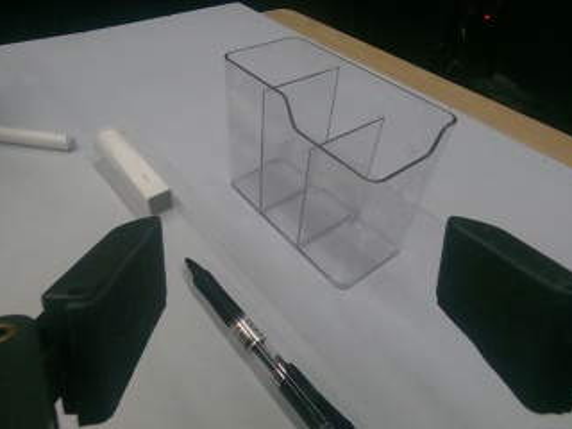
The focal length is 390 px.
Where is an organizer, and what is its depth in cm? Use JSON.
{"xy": [338, 138], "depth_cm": 21.3}
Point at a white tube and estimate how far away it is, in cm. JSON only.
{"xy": [38, 138], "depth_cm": 32.3}
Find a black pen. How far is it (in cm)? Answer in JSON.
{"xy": [294, 392], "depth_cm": 18.4}
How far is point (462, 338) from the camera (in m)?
0.217
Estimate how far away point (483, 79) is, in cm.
199.3
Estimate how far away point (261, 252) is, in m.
0.257
